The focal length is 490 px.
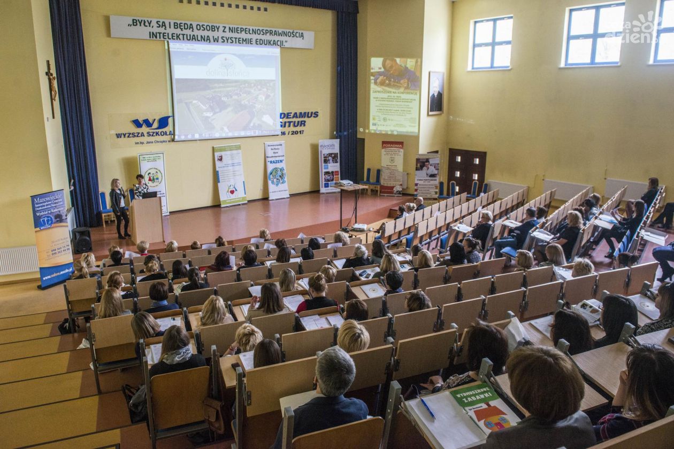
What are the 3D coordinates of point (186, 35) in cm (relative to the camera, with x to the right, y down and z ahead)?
(-353, -446, 1159)

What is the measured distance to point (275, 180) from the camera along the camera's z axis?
13.7 meters

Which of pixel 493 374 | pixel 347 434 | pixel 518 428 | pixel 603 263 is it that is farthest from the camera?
pixel 603 263

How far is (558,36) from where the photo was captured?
1178 centimetres

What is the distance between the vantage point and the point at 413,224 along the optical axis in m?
10.0

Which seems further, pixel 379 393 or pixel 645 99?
pixel 645 99

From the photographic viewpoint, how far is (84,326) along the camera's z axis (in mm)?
6246

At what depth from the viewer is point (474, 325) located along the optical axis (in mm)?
3096

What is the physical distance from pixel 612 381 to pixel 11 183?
864 centimetres

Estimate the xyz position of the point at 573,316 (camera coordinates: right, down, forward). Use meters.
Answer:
(1.57, 0.61, 3.28)

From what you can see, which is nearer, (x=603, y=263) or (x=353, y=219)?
(x=603, y=263)

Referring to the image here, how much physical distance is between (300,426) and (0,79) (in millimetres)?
7754

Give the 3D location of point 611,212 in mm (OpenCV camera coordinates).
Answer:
(5221, -229, 9367)

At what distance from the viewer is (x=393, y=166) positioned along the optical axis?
14.2 m

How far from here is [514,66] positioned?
12.8 m

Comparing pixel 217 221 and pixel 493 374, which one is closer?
pixel 493 374

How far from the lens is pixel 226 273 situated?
236 inches

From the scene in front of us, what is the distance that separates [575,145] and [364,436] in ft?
37.7

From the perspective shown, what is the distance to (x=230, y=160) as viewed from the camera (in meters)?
12.8

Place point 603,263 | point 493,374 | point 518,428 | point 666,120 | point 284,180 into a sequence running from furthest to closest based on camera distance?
point 284,180, point 666,120, point 603,263, point 493,374, point 518,428

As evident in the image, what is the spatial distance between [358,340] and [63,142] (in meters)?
9.41

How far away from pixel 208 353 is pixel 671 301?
11.8 feet

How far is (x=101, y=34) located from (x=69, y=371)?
322 inches
